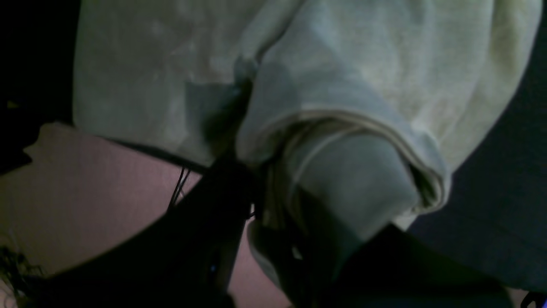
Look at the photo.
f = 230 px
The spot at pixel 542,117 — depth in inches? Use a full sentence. Along the camera's viewing axis, the spot at pixel 542,117 is 6.4 inches out.
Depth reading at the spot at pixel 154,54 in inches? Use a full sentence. From where the picture was taken, the spot at pixel 154,54 is about 5.9 inches away.
